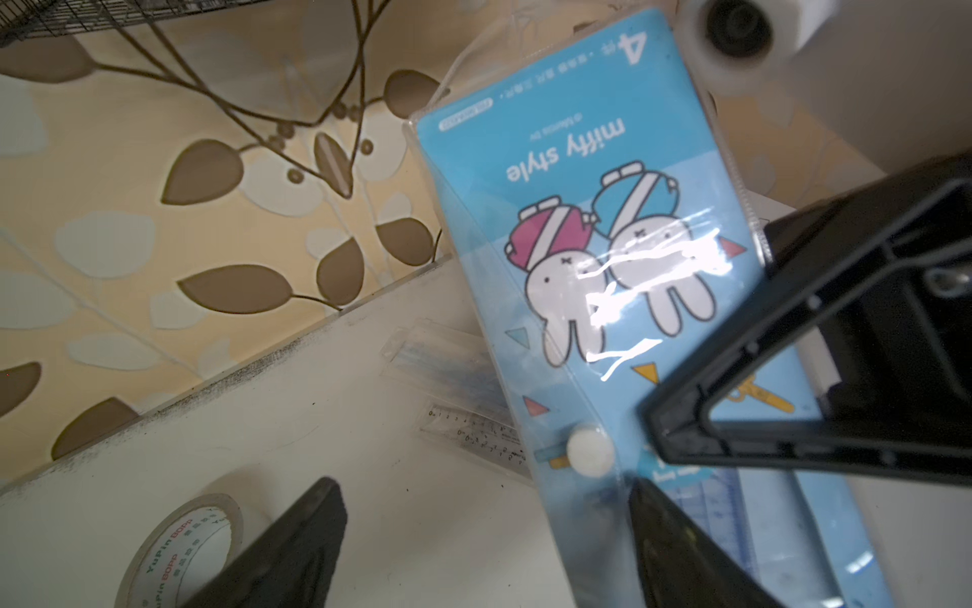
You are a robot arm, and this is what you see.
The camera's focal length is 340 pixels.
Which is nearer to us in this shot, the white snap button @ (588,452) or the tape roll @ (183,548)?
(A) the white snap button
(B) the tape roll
(A) the white snap button

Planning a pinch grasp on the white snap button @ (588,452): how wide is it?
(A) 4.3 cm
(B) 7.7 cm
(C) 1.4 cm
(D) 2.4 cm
(C) 1.4 cm

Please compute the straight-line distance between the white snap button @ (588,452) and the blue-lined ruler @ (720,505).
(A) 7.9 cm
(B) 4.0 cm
(B) 4.0 cm

